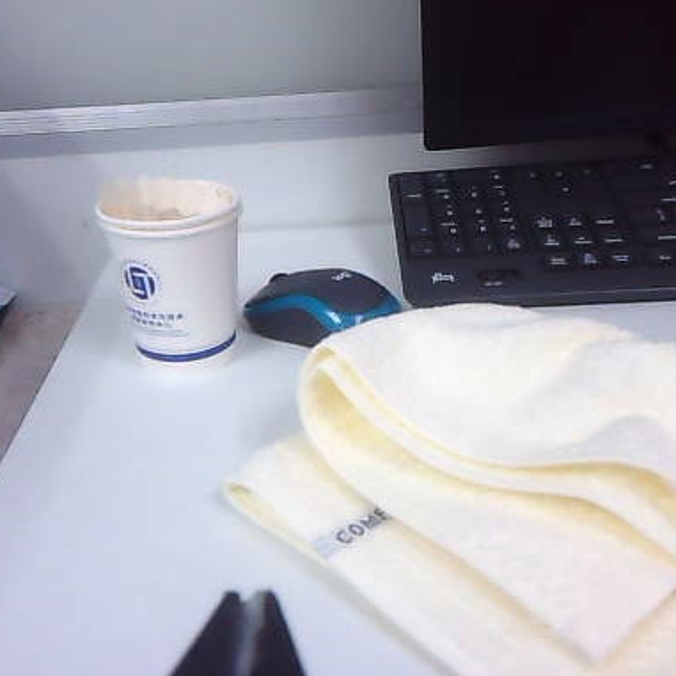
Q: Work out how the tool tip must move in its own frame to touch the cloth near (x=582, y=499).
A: Right 3.8 inches; down 5.0 inches; forward 5.9 inches
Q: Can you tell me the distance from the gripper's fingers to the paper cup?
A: 12.3 inches
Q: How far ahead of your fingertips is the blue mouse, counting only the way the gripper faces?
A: 12.6 inches
